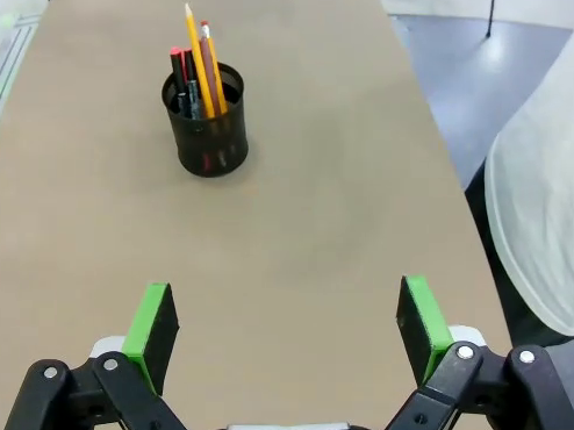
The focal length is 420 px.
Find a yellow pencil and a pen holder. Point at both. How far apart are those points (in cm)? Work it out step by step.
Yellow pencil: at (212, 112), depth ≈ 42.7 cm
Pen holder: at (212, 144), depth ≈ 42.1 cm
Gap across the image ≈ 3.4 cm
Depth gap = 42.7 - 42.1 = 0.6 cm
Straight-line distance = √(gap across the image² + depth gap²) = √(3.4² + 0.6²) = 3.5 cm
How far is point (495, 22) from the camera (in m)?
2.275
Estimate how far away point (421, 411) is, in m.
0.077
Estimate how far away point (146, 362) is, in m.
0.103
